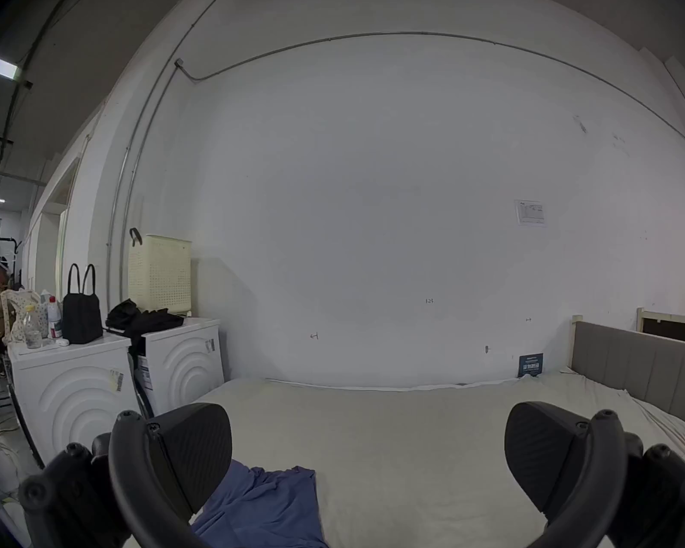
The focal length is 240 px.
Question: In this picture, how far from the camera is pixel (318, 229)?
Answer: 140.4 cm

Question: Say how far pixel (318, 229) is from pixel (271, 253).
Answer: 32.9 cm

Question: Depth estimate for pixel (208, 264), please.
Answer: 156.5 cm

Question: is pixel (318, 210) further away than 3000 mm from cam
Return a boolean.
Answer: false

